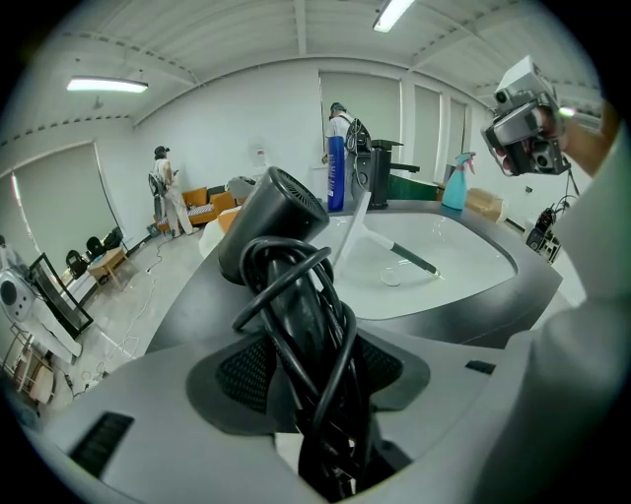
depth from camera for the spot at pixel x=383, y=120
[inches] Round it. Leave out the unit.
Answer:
88
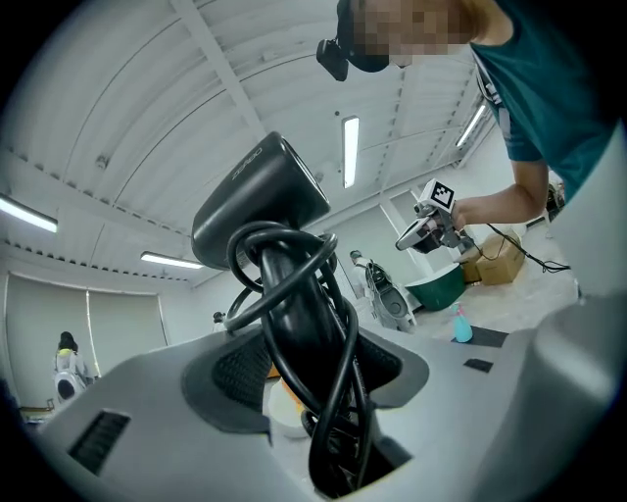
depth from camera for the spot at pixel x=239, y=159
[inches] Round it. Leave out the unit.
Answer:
57
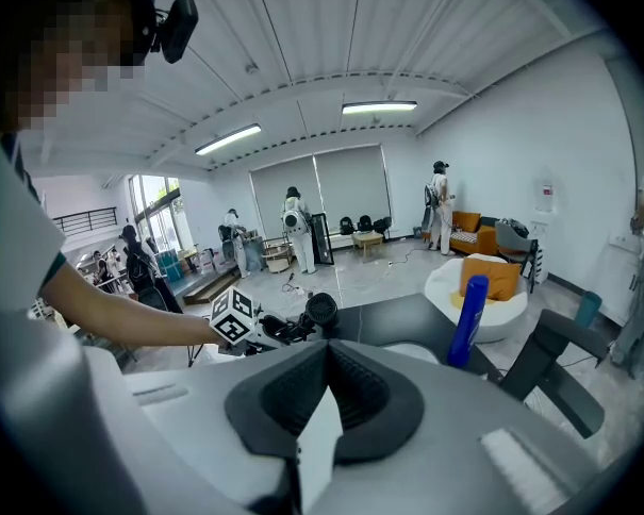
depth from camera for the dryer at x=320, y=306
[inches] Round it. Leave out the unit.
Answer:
13
